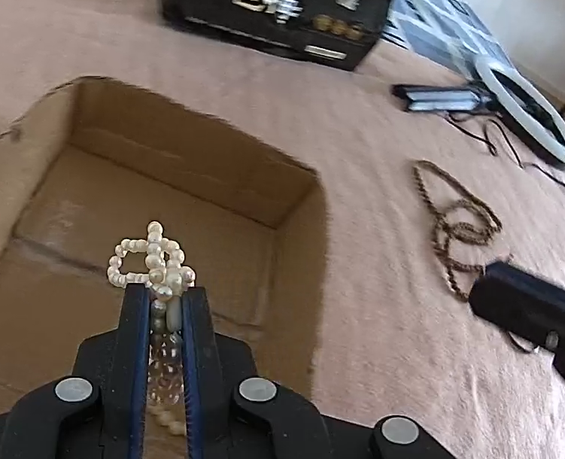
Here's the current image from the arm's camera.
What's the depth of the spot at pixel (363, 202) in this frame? 38.7 cm
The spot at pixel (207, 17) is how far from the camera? 40.9 cm
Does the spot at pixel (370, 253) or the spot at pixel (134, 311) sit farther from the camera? The spot at pixel (370, 253)
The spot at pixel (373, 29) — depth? 46.8 cm
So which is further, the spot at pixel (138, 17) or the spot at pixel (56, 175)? The spot at pixel (138, 17)
